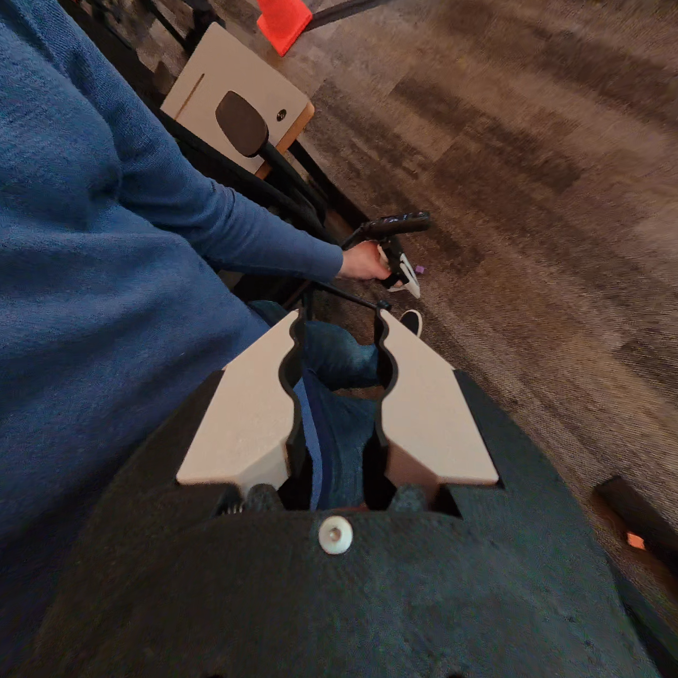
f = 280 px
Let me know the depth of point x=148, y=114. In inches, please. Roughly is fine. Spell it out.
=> ten inches
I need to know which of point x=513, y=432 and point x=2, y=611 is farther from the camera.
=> point x=2, y=611
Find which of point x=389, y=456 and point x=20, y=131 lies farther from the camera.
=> point x=20, y=131
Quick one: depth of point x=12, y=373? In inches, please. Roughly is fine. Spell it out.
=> five inches
